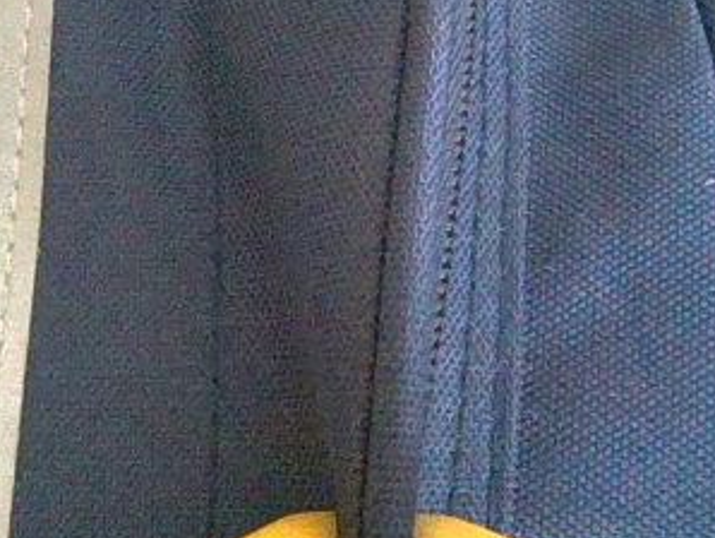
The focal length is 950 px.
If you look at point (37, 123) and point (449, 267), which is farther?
point (37, 123)

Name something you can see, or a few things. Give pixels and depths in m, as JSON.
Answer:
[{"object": "backpack", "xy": [601, 238], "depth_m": 0.112}]

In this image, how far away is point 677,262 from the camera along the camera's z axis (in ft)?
0.37

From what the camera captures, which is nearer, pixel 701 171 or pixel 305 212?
pixel 305 212

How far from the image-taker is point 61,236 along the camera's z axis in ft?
0.36

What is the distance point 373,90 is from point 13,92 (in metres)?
0.05

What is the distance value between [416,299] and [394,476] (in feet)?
0.05

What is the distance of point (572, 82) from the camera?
0.383 ft

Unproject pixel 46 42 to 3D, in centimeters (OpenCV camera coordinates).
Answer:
(-3.7, -2.7, 11.2)

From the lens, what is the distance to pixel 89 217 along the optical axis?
109 mm

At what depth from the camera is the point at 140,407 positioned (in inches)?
4.06

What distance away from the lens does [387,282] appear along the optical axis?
0.09 meters

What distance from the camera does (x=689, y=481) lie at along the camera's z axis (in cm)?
10.7

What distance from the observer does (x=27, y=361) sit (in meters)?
0.11

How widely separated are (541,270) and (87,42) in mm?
60

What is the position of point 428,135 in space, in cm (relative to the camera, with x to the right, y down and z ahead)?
(0.7, -1.3, 8.9)

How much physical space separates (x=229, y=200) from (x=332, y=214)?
0.70 inches

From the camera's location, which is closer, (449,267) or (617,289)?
(449,267)
